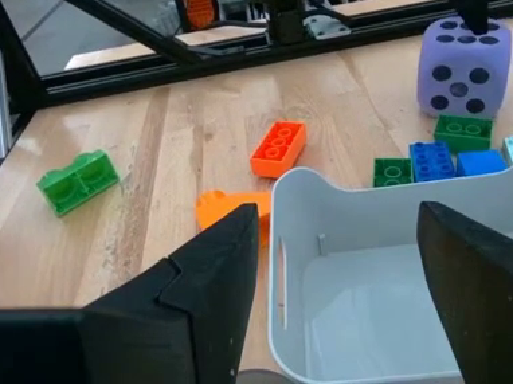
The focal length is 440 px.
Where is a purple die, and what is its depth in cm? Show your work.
Position in the image: (463, 62)
Edge pixels: (461, 116), (467, 26)
Apparent span = √((467 − 461)² + (116 − 26)²) = 90 px
Real span ≈ 8.4 cm
Depth = focal length × real span / apparent span = 440 × 8.4 / 90 = 41.1 cm
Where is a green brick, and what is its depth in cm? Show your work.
Position in the image: (70, 184)
Edge pixels: (69, 166), (89, 199)
Apparent span = √((89 − 69)² + (199 − 166)²) = 39 px
Real span ≈ 3.6 cm
Depth = focal length × real span / apparent span = 440 × 3.6 / 39 = 40.6 cm
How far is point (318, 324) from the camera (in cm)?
27.2
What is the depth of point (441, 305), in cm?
9.1
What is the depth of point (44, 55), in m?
2.912
